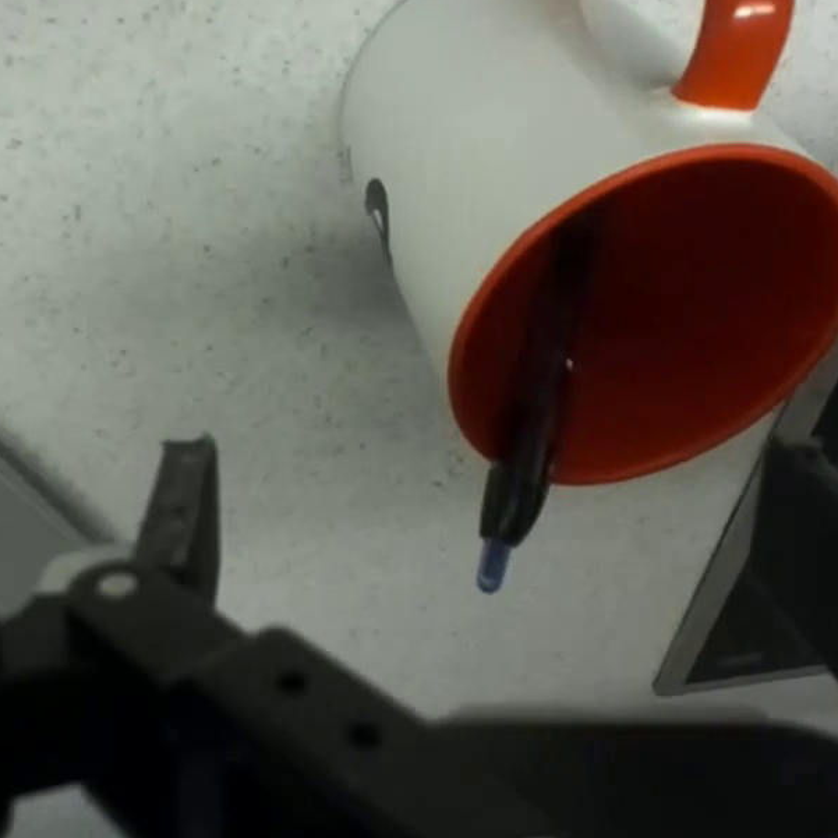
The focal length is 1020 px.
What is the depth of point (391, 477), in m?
0.364
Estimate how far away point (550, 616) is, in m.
0.443
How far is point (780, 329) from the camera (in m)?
0.216
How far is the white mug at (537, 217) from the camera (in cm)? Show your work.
Real size ≈ 7.8 cm
Edges: (391, 264), (790, 138)
Apparent size = sqrt((790 - 391)^2 + (264 - 138)^2) = 418 px
Depth = focal length * real size / apparent size = 1020 * 7.8 / 418 = 19.0 cm
